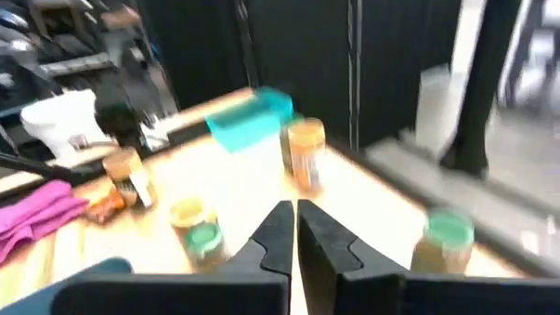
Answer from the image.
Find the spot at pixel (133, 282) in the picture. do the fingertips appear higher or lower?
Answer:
higher
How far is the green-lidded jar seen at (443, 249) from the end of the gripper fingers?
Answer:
9.8in
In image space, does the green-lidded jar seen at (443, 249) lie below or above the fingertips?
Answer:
below
